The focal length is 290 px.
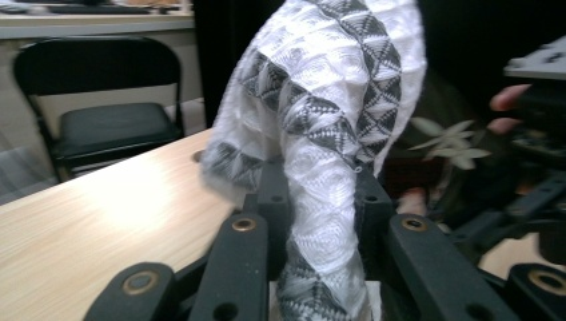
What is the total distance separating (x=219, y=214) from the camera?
391mm

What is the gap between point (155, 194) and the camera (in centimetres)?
41.7

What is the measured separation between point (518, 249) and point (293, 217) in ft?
1.421

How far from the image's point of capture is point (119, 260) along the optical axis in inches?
12.53

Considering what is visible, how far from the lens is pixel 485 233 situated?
0.570 feet

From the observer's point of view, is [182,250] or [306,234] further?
[182,250]

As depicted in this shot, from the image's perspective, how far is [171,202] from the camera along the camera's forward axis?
1.328ft

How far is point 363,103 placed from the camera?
9.3 centimetres

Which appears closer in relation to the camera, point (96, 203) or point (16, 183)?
point (96, 203)

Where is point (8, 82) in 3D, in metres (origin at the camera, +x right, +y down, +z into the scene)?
(-1.053, -0.300, 1.104)

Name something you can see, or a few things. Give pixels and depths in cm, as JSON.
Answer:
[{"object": "cloth", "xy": [334, 134], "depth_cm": 8.3}]

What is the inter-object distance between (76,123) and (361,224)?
1275 mm

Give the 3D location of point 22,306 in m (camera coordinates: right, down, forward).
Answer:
(-0.242, 0.135, 0.268)

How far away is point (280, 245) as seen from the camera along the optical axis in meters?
0.081

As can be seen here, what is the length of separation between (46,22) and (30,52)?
55.0 cm

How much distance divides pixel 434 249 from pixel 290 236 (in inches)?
1.41

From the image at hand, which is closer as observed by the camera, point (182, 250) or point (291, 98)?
point (291, 98)

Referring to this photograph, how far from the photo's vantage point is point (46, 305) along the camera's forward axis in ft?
0.886
